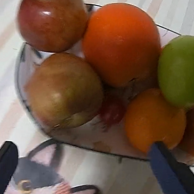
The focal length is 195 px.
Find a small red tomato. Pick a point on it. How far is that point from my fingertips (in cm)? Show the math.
Where the fingertips would meet: at (82, 140), depth ≈ 13.1 cm
Small red tomato: at (112, 111), depth ≈ 18.9 cm
Forward = object depth − fingertip depth = 18.9 − 13.1 = 5.8 cm
Right of the fingertips ≈ 2.9 cm
Down from the fingertips ≈ -1.4 cm
Total distance = √(forward² + right² + down²) = √(5.8² + 2.9² + (-1.4)²) = 6.6 cm
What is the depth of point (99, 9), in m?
0.17
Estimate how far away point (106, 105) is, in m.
0.19
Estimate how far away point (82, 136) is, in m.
0.18
